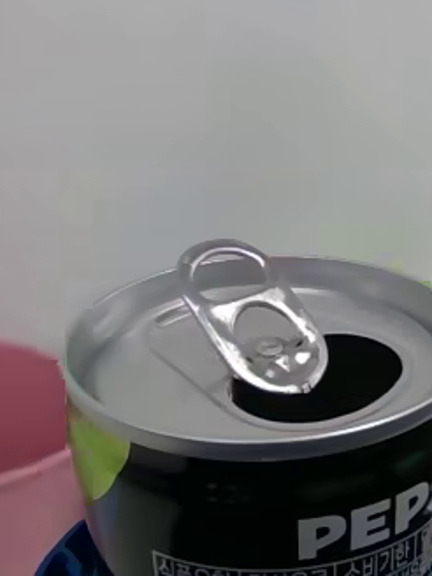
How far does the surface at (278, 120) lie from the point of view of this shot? 49.9 cm
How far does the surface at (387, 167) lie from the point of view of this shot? 57.5 cm
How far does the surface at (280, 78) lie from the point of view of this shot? 48.9 cm
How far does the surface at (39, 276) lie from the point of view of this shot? 43.9 cm
